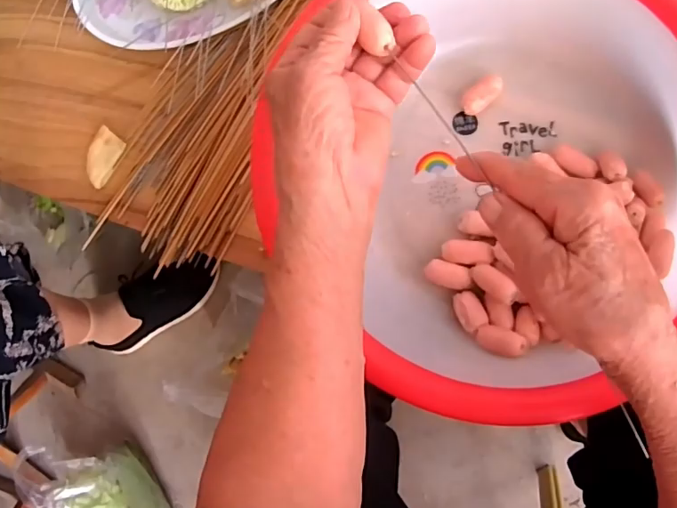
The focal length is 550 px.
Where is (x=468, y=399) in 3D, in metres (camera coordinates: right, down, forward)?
(0.085, 0.095, 0.342)

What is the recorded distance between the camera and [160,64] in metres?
0.541

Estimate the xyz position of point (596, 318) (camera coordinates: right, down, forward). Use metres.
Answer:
(0.109, 0.028, 0.211)

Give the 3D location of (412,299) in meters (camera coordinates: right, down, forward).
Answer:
(0.061, 0.038, 0.449)

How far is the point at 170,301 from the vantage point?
0.803 m

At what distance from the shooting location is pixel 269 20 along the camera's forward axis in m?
0.489

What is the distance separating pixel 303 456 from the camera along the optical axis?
10.40 inches

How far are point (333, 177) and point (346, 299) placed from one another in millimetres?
62

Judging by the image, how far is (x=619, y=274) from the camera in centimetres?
21.0

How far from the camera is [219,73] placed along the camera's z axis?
0.507m

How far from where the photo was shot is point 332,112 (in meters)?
0.272

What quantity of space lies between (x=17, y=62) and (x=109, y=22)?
0.162 meters

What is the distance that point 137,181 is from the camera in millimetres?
532

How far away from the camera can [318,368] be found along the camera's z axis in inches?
10.67
